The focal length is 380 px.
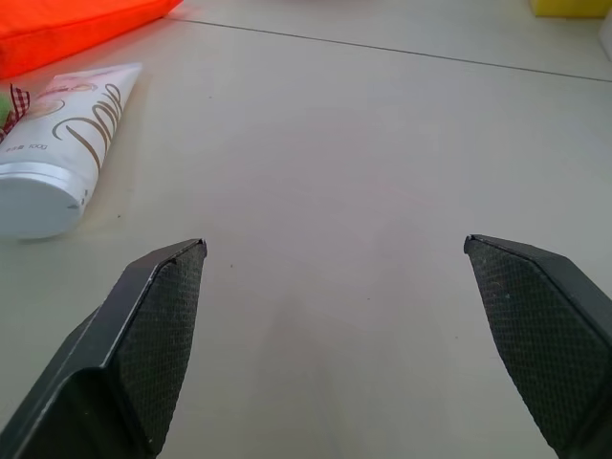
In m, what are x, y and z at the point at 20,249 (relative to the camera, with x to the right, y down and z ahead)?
(-0.119, 0.008, 0.158)

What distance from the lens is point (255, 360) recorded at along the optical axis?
114 millimetres

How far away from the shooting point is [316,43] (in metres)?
0.309

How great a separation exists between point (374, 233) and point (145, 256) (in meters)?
0.098

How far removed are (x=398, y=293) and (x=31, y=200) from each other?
0.148 meters

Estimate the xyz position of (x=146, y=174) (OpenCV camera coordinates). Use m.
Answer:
(-0.077, -0.027, 0.188)

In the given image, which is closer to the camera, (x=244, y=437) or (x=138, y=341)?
(x=138, y=341)

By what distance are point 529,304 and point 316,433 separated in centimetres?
6.4

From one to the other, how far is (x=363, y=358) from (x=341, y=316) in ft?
0.054

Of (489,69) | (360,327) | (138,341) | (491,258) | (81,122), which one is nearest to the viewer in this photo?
(138,341)

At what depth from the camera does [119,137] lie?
0.693 ft

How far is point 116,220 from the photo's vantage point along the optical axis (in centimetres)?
16.5

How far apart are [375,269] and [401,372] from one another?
40mm

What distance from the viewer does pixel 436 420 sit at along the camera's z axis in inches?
3.88

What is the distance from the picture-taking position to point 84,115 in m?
0.189

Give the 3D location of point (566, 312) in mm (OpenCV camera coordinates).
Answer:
(45, 14, 63)

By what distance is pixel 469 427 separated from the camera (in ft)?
0.305

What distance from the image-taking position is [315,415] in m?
0.105

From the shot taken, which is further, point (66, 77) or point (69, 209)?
point (66, 77)

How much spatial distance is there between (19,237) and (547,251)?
0.192 metres

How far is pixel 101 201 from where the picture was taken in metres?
0.175

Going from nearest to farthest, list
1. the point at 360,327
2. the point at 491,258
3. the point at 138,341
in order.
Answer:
the point at 138,341 → the point at 491,258 → the point at 360,327

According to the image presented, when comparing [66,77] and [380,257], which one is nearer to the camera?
[380,257]
